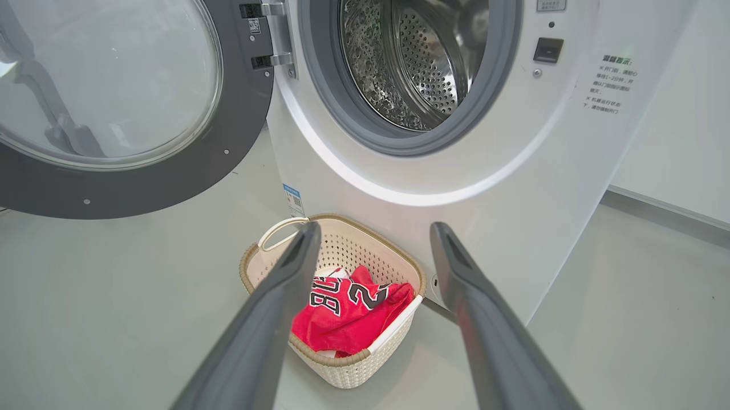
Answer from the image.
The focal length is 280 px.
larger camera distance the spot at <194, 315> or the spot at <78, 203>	the spot at <194, 315>
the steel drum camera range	41.7 centimeters
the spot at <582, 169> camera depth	28.4 centimeters
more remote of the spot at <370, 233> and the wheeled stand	no wheeled stand visible
